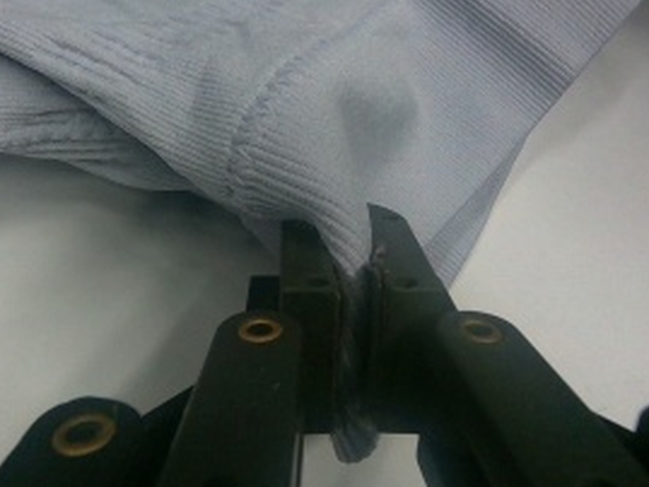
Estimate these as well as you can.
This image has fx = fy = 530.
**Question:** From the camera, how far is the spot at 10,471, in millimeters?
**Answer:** About 52 mm.

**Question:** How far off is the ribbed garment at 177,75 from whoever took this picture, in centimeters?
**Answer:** About 9.8 cm.

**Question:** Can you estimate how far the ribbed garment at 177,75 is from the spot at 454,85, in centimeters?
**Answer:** About 7.3 cm.

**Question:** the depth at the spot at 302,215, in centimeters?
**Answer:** About 9.7 cm.

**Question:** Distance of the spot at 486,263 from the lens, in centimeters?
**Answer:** About 14.8 cm.

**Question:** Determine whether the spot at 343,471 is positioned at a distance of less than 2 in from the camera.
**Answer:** No.

